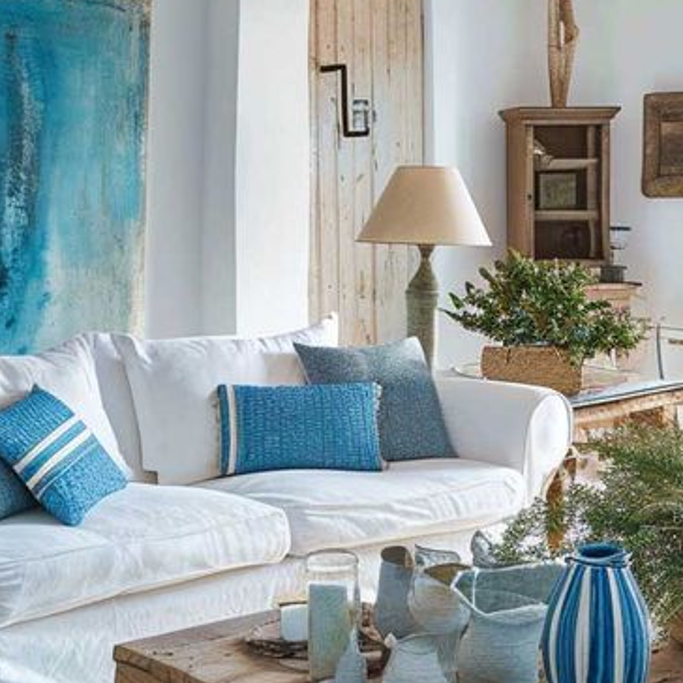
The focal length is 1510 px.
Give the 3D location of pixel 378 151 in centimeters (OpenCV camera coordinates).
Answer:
(17, -87, 694)

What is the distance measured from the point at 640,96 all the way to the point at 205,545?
14.1 ft

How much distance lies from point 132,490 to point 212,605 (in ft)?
1.29

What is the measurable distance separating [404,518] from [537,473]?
0.60m

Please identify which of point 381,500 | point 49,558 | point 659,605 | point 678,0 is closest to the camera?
point 659,605

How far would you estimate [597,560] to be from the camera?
2068mm

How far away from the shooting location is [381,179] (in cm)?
694

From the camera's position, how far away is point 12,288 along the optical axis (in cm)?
543

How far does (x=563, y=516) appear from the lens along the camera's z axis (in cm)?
257

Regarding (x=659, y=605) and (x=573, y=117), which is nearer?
(x=659, y=605)

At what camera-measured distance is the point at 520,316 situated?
475 centimetres

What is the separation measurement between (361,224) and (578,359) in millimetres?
2429

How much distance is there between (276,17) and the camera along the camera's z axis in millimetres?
5943

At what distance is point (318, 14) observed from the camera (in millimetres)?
6624

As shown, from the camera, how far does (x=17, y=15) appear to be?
17.7 feet

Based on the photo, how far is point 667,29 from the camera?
23.1ft

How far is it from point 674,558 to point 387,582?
47 centimetres

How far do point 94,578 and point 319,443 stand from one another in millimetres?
1021

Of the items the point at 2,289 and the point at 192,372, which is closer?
the point at 192,372

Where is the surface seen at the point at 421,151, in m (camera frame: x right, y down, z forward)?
(0.38, -0.90, 7.11)

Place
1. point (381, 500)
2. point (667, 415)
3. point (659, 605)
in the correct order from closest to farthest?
point (659, 605)
point (381, 500)
point (667, 415)

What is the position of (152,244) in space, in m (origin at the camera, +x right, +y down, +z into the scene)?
(-0.73, -0.37, 5.89)

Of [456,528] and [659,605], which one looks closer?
[659,605]
